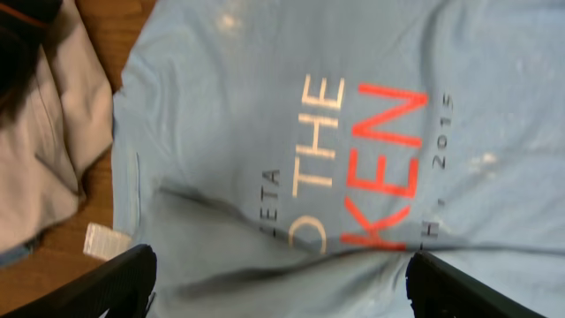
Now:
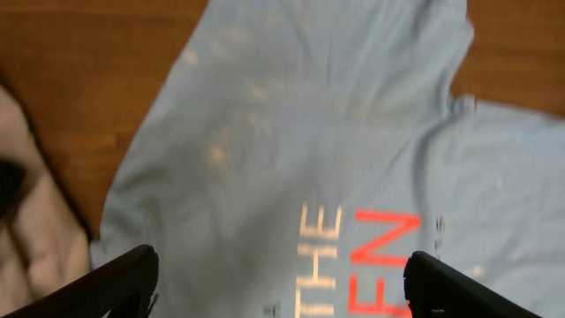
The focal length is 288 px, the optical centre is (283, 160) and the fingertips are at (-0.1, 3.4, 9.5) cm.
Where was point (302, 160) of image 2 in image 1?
[307, 32]
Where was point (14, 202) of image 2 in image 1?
[54, 43]
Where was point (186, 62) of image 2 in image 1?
out of view
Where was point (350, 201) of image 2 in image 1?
[354, 75]
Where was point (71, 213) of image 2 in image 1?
[99, 62]
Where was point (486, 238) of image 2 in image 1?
[500, 124]
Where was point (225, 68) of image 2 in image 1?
out of view
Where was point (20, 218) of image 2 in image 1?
[58, 58]
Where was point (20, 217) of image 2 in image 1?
[58, 57]
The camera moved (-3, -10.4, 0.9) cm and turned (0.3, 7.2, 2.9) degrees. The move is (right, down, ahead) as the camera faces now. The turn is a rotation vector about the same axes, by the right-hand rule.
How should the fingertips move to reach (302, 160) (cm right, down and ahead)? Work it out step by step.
Match in image 1: (307, 32)
Lens distortion: small
With the camera's turn undone = (307, 32) rotated by (-0.3, -7.2, -2.9) degrees = (264, 34)
Parallax in y = 34 - 160 = -126 px
Pixels from centre = 34 - 160 = -126 px
Depth = (focal length * move down - pixels from centre * move ahead) / parallax = (288 * (-10.4) - (-126) * 0.9) / (-126) = (-2995.2 - (-113.4)) / (-126) = -2881.8 / (-126) = 22.9 cm
Right of the camera = (x - centre x) * depth / focal length = (302 - 283) * 22.9 / 288 = 1.5 cm
Down from the camera = (y - centre y) * depth / focal length = (160 - 160) * 22.9 / 288 = 0.0 cm
Offset = (right, down, depth) - fingertips = (1.5, 0.0, 22.9) - (-0.1, 3.4, 9.5) = (1.6, -3.4, 13.4) cm
Between the fingers? no
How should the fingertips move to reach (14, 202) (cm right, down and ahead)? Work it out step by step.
Match in image 1: (54, 43)
Lens distortion: small
With the camera's turn undone = (54, 43) rotated by (-0.3, -7.2, -2.9) degrees = (-18, 45)
Parallax in y = 45 - 202 = -157 px
Pixels from centre = 45 - 160 = -115 px
Depth = (focal length * move down - pixels from centre * move ahead) / parallax = (288 * (-10.4) - (-115) * 0.9) / (-157) = (-2995.2 - (-103.5)) / (-157) = -2891.7 / (-157) = 18.4 cm
Right of the camera: about -17.4 cm
Down from the camera: about 2.8 cm
Offset = (right, down, depth) - fingertips = (-17.4, 2.8, 18.4) - (-0.1, 3.4, 9.5) = (-17.3, -0.6, 8.9) cm
Between the fingers? no
